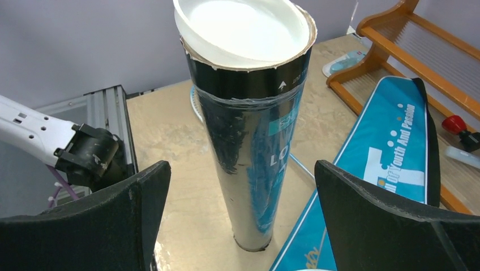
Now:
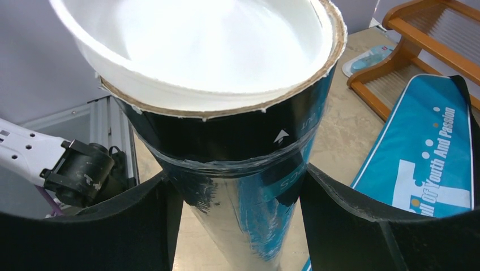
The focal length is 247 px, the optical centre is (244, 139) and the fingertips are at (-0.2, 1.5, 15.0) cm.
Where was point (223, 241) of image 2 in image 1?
[236, 181]
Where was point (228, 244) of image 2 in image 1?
[239, 185]
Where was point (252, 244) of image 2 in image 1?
[257, 182]
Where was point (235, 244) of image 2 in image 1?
[246, 183]
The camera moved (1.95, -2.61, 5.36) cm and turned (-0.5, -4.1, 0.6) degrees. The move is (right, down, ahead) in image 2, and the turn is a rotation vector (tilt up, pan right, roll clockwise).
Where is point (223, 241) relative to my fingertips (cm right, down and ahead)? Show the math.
Match in image 1: (236, 181)
Lens distortion: small
Without the rotation = (236, 181) rotated by (0.5, 4.1, -0.6) degrees = (254, 179)
Parallax in y = 179 - 241 = -62 px
Pixels from centre = 179 - 139 = 40 px
Depth = (focal length * move down - pixels from centre * move ahead) / parallax = (247 * (-2.61) - 40 * 5.36) / (-62) = (-644.67 - 214.4) / (-62) = -859.07 / (-62) = 13.9 cm
Right of the camera = (x - centre x) * depth / focal length = (223 - 244) * 13.9 / 247 = -1.2 cm
Down from the camera = (y - centre y) * depth / focal length = (241 - 139) * 13.9 / 247 = 5.7 cm
Offset = (right, down, depth) - fingertips = (-1.2, 5.7, 13.9) - (-0.2, 1.5, 15.0) = (-1.0, 4.2, -1.1) cm
Between the fingers? no
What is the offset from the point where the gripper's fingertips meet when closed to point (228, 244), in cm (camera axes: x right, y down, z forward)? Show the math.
Match in image 1: (239, 185)
Lens distortion: small
Without the rotation = (239, 185) rotated by (0.5, 4.1, -0.6) degrees = (257, 183)
Parallax in y = 183 - 244 = -61 px
Pixels from centre = 183 - 139 = 44 px
Depth = (focal length * move down - pixels from centre * move ahead) / parallax = (247 * (-2.61) - 44 * 5.36) / (-61) = (-644.67 - 235.84) / (-61) = -880.51 / (-61) = 14.4 cm
Right of the camera = (x - centre x) * depth / focal length = (228 - 244) * 14.4 / 247 = -0.9 cm
Down from the camera = (y - centre y) * depth / focal length = (244 - 139) * 14.4 / 247 = 6.1 cm
Offset = (right, down, depth) - fingertips = (-0.9, 6.1, 14.4) - (-0.2, 1.5, 15.0) = (-0.7, 4.6, -0.6) cm
Between the fingers? no
